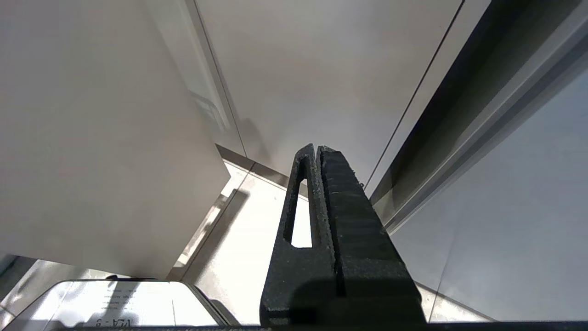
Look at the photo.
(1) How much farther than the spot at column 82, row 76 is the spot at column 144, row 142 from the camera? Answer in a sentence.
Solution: Relative to the camera, the spot at column 144, row 142 is deeper than the spot at column 82, row 76 by 13.0 centimetres.
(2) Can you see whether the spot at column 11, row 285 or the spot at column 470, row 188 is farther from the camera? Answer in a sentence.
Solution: Looking at the spot at column 11, row 285 and the spot at column 470, row 188, the one further back is the spot at column 11, row 285.
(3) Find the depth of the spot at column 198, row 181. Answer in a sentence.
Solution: The range from the camera to the spot at column 198, row 181 is 65.0 centimetres.
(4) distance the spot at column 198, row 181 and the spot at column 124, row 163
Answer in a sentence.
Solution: A straight line from the spot at column 198, row 181 to the spot at column 124, row 163 would be 23.7 centimetres long.
